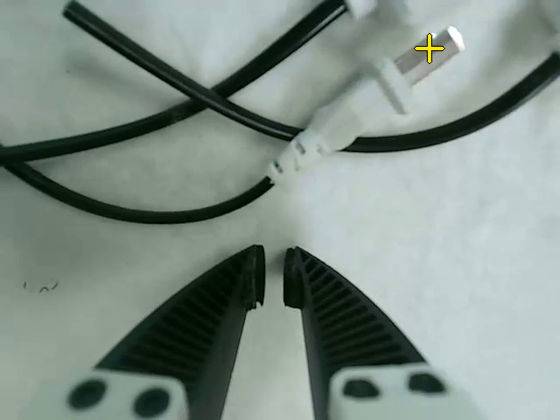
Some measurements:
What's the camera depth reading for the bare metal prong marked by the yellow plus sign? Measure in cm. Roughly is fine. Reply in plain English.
The photo places the bare metal prong marked by the yellow plus sign at a depth of 9 centimeters.
